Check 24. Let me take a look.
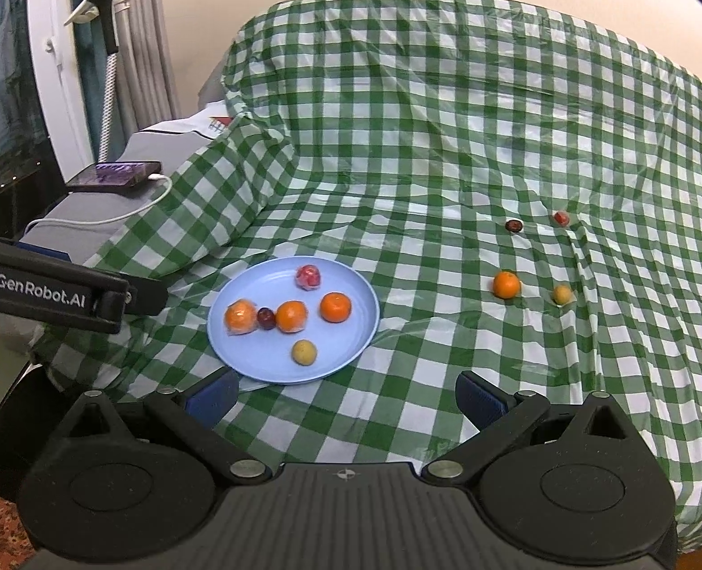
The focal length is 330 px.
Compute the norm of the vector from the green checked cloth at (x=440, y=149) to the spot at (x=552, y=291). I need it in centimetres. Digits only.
35.2
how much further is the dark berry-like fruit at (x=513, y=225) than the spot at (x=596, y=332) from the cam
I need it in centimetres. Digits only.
18.1
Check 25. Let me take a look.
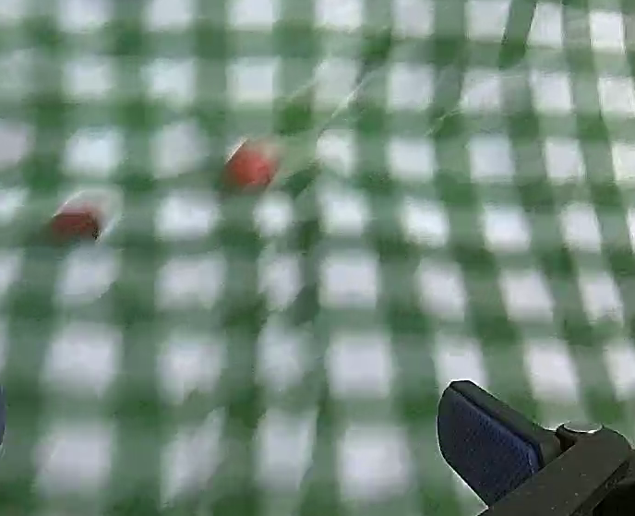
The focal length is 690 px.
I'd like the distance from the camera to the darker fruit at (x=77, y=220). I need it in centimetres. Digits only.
39.8
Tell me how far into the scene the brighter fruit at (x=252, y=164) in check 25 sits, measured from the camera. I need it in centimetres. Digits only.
46.0
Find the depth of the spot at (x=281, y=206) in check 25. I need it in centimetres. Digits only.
44.4
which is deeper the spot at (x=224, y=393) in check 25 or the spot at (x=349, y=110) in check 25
spot at (x=349, y=110) in check 25
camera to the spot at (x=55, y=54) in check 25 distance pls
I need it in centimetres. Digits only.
44.9
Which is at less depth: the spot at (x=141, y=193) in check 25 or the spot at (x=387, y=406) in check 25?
spot at (x=387, y=406) in check 25
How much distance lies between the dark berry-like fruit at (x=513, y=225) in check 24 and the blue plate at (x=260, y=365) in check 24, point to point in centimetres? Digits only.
46.3
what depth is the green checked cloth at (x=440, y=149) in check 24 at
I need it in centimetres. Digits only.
60.9
